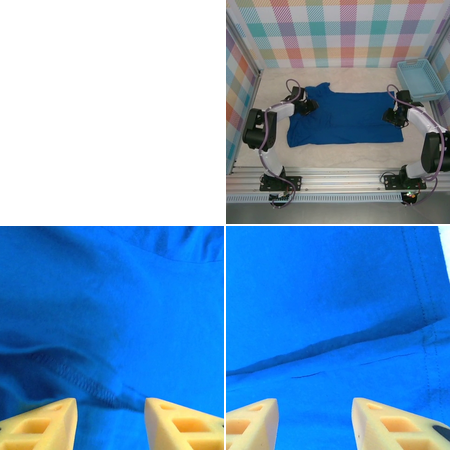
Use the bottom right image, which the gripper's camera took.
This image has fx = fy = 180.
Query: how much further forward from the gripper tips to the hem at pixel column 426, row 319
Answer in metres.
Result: 0.050 m
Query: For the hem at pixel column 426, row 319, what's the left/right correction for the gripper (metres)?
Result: 0.076 m to the right
